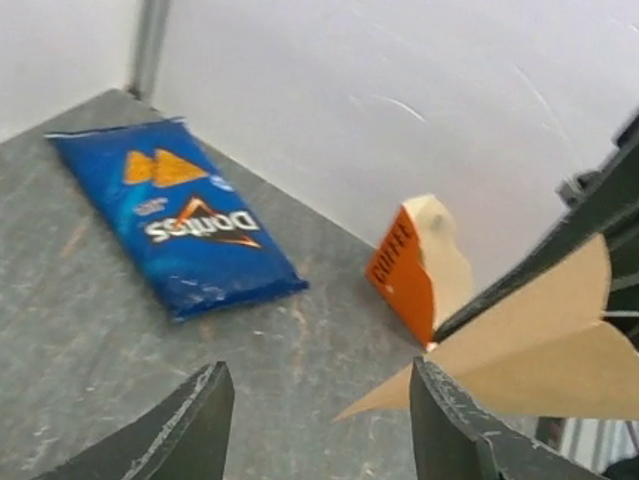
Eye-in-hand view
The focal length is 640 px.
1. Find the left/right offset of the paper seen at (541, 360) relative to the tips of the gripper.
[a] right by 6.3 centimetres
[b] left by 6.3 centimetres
[a] right by 6.3 centimetres
